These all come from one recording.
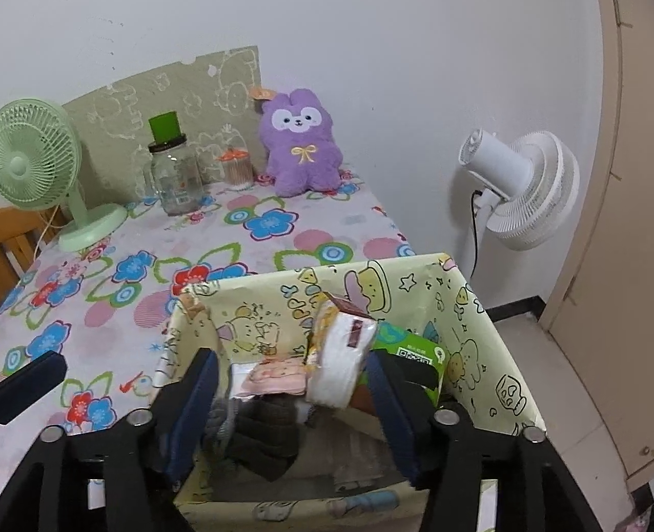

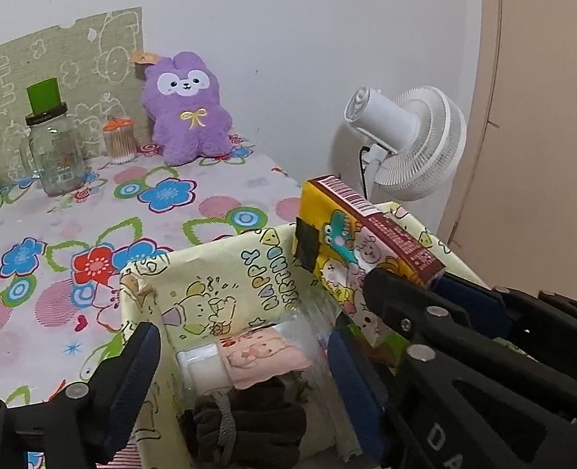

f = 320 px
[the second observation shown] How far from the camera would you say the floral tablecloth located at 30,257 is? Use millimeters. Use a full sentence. The floral tablecloth located at 30,257 has a depth from the camera of 293 millimeters.
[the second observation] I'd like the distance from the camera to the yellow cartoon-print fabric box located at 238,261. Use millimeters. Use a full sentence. The distance from the camera to the yellow cartoon-print fabric box located at 238,261 is 183 millimeters.
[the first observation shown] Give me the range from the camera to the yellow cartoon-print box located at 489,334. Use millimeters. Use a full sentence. The yellow cartoon-print box located at 489,334 lies at roughly 160 millimeters from the camera.
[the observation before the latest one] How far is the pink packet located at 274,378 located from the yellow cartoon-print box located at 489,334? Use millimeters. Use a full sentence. The 3D distance between the pink packet located at 274,378 and the yellow cartoon-print box located at 489,334 comes to 130 millimeters.
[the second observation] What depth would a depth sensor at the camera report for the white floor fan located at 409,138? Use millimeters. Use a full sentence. Relative to the camera, the white floor fan located at 409,138 sits at a depth of 652 millimeters.
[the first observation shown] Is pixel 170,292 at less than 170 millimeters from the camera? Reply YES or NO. NO
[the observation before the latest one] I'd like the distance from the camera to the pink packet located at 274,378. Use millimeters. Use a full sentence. The pink packet located at 274,378 appears at a camera distance of 182 millimeters.
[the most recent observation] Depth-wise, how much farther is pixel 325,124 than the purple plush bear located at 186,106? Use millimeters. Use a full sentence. The additional distance from the camera to pixel 325,124, beyond the purple plush bear located at 186,106, is 305 millimeters.
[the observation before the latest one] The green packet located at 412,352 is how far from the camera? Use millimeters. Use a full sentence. The range from the camera to the green packet located at 412,352 is 188 millimeters.
